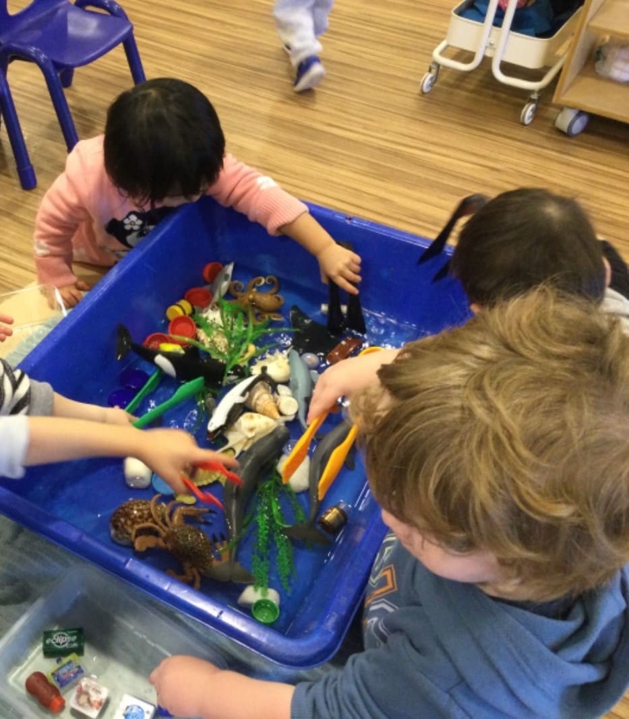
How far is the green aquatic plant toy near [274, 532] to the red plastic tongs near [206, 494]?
0.11 meters

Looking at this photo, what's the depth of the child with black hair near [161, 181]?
1.38 meters

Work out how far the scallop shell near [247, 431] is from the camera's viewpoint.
1.39 meters

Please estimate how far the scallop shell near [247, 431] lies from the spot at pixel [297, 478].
0.09 meters

